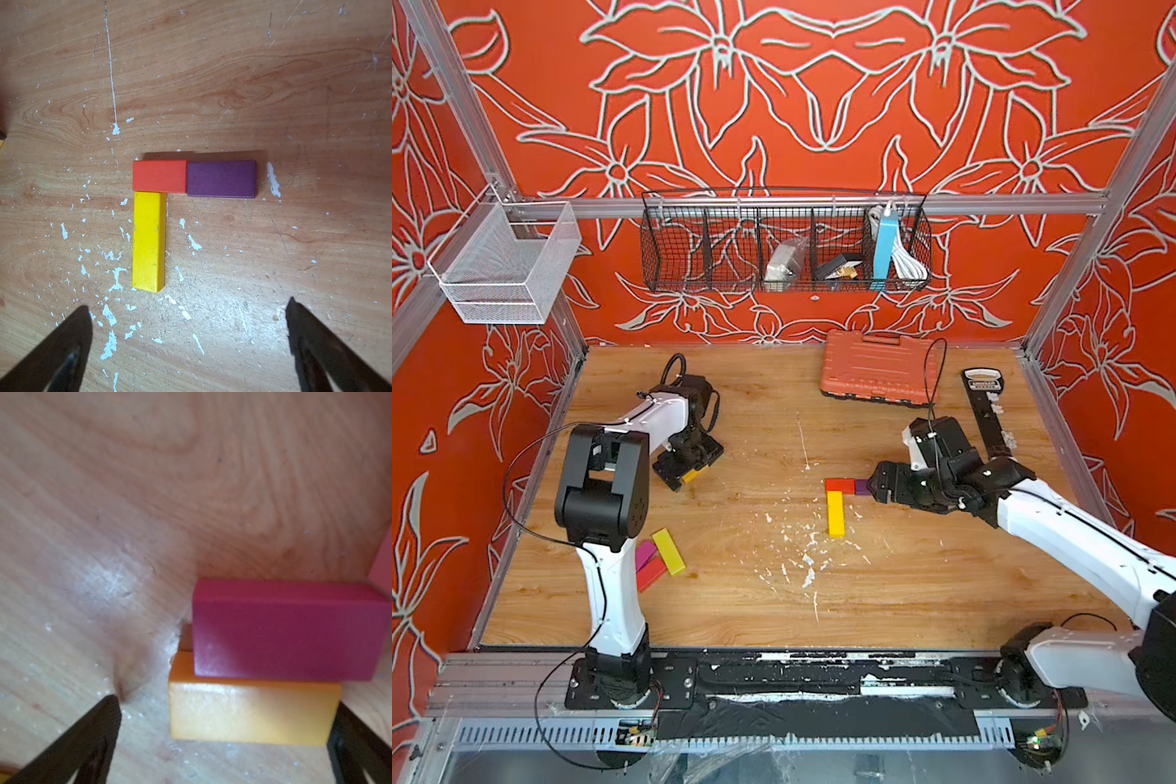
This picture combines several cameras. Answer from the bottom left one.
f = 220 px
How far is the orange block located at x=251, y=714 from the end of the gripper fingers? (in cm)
about 2.0 cm
